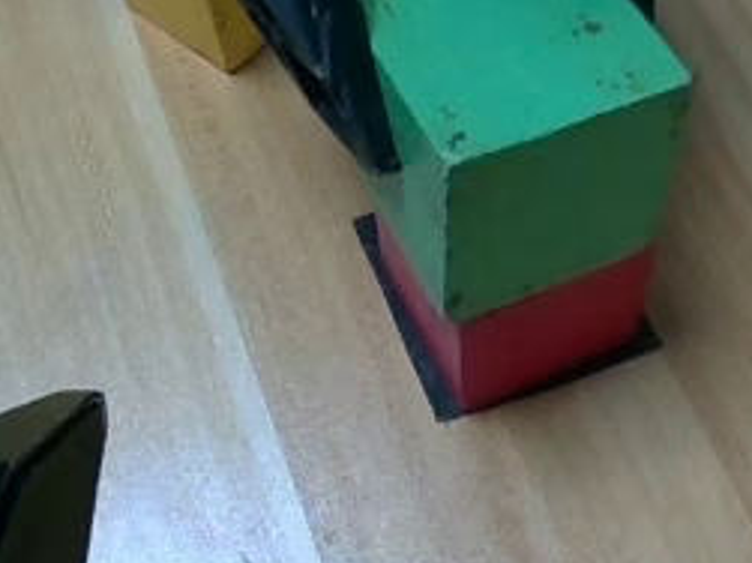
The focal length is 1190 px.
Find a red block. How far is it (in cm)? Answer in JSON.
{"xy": [525, 342], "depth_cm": 22.5}
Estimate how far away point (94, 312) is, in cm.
26.0
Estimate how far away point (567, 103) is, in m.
0.175
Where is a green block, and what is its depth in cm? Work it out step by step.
Location: (531, 94)
Edges: (404, 159), (672, 56)
Apparent size = sqrt((672 - 404)^2 + (159 - 56)^2) = 287 px
True size ≈ 4.3 cm
Depth = focal length * true size / apparent size = 1190 * 4.3 / 287 = 17.8 cm
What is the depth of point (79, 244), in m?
0.268
